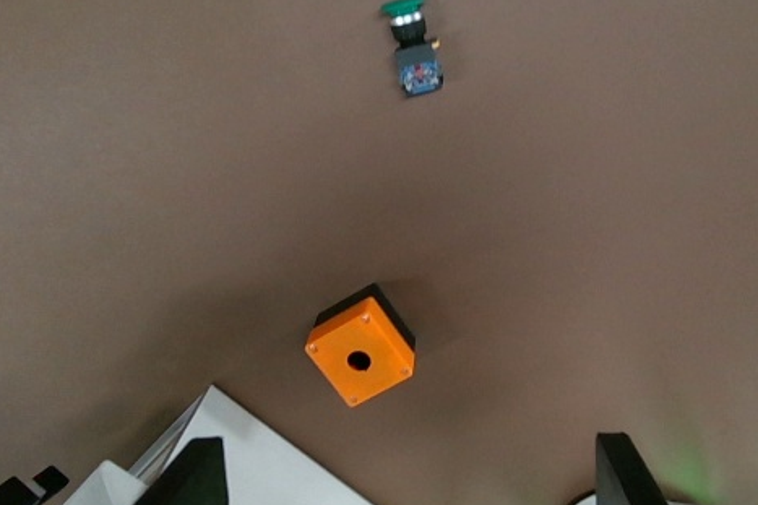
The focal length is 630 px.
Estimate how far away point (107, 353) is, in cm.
65.2
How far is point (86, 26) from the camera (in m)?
0.54
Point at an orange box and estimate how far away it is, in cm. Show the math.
Pixel: (361, 343)
Endpoints: (333, 308), (390, 387)
Size in the image = √((390 - 333)² + (387 - 308)²) = 97 px
Real size ≈ 9.4 cm
Depth = focal length · real size / size in the image = 630 · 9.4 / 97 = 61.1 cm
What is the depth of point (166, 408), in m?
0.68
